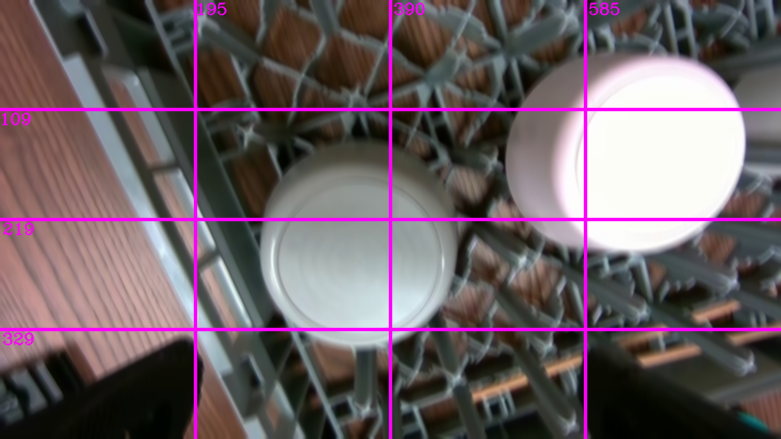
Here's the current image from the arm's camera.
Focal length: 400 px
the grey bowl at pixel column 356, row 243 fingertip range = 10.2 cm.
